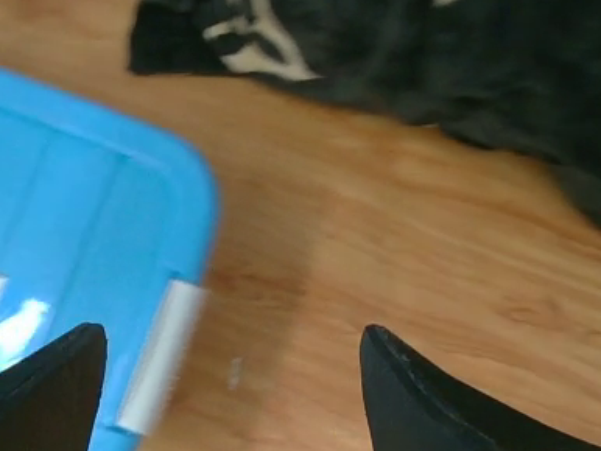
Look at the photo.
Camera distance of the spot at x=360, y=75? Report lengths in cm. Roughly 44.4 cm.
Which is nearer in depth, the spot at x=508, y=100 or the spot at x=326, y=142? The closer one is the spot at x=508, y=100.
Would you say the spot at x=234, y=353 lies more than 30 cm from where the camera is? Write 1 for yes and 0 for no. 1
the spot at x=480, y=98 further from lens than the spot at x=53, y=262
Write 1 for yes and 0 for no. 1
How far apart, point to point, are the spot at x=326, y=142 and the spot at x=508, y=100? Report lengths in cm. About 18.4 cm.
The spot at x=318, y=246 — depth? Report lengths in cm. 52.2 cm, roughly.
